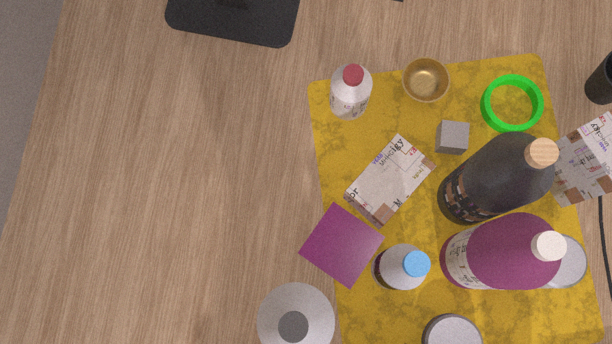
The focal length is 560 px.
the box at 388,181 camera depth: 82.2 centimetres.
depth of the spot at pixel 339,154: 89.9 centimetres.
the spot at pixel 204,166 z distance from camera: 90.0 centimetres.
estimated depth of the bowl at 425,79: 91.9 centimetres.
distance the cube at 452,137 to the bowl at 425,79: 11.9 centimetres.
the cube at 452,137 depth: 85.9 centimetres.
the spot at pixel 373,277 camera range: 85.0 centimetres.
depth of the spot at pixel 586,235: 86.9 centimetres.
